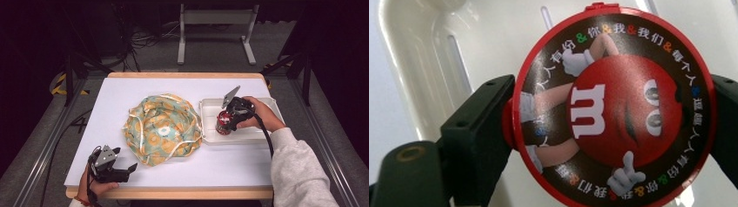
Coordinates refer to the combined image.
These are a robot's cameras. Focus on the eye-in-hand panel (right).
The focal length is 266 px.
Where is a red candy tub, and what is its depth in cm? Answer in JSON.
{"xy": [613, 136], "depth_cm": 7.7}
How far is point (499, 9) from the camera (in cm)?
15.7
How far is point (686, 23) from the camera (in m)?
0.170
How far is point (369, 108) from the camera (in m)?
0.145
